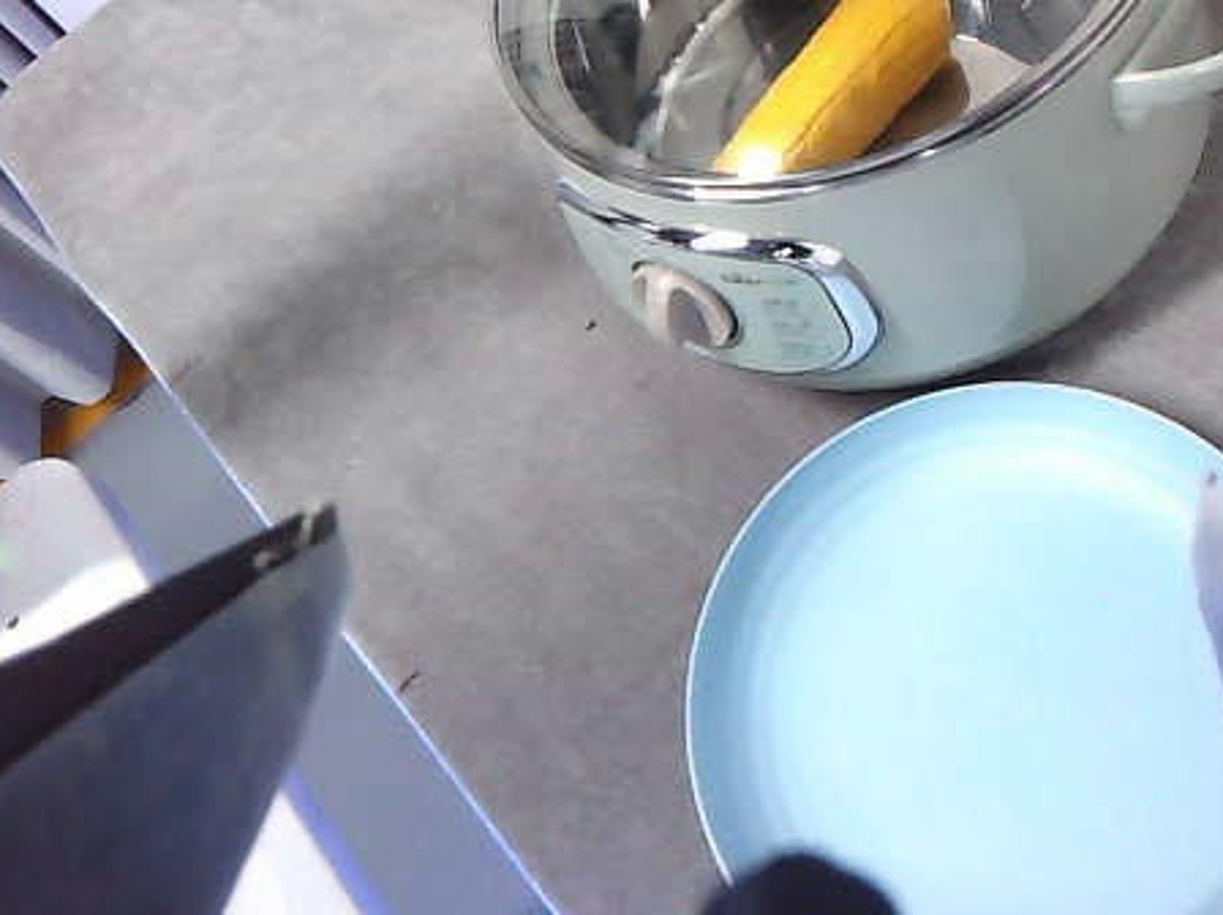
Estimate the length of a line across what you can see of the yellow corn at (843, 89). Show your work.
Real size ≈ 4.3 cm
Endpoints: (801, 51), (885, 128)
Size in pixels = √((885 - 801)² + (128 - 51)²) = 114 px
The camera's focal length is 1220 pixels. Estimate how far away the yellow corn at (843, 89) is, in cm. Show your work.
Distance from the camera = focal length · real size / size in pixels = 1220 · 4.3 / 114 = 46.0 cm
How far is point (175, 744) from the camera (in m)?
0.091
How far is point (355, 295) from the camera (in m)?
0.583
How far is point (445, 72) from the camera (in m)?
0.658
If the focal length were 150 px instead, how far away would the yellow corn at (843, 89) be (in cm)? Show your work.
Distance from the camera = focal length · real size / size in pixels = 150 · 4.3 / 114 = 5.7 cm
